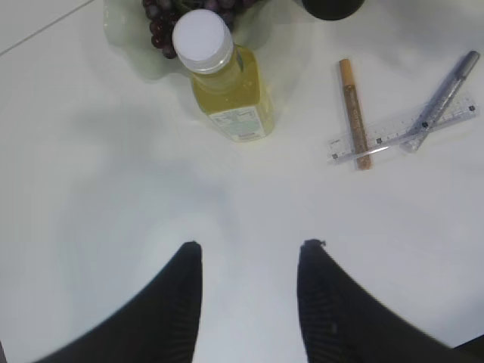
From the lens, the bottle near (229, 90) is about 30.4 cm away.
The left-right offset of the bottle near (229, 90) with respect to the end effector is 1.4 cm to the left.
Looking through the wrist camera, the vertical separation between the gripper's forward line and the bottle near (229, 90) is 2.4 cm up.
